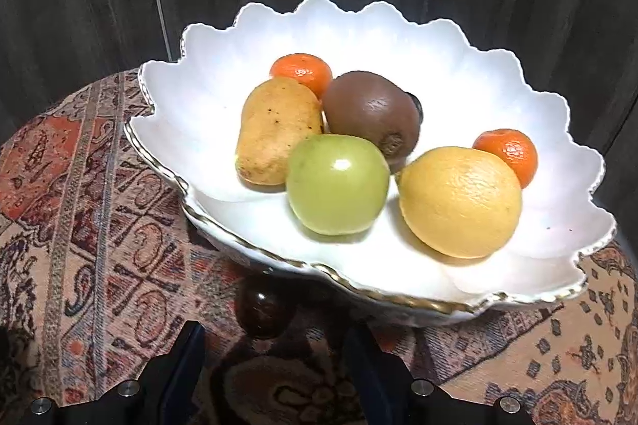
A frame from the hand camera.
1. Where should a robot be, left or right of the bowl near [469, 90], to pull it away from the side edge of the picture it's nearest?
left
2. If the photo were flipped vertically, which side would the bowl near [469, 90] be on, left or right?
right
